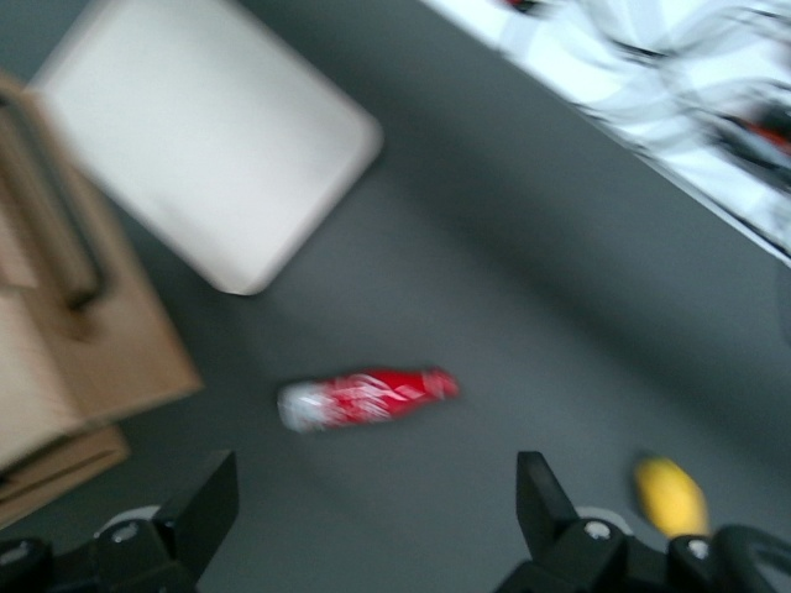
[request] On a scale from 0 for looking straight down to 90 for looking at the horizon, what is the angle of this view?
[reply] Approximately 5°
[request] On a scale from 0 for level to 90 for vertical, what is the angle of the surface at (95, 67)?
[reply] Approximately 0°
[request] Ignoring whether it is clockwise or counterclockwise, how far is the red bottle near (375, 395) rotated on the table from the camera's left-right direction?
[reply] Approximately 11°
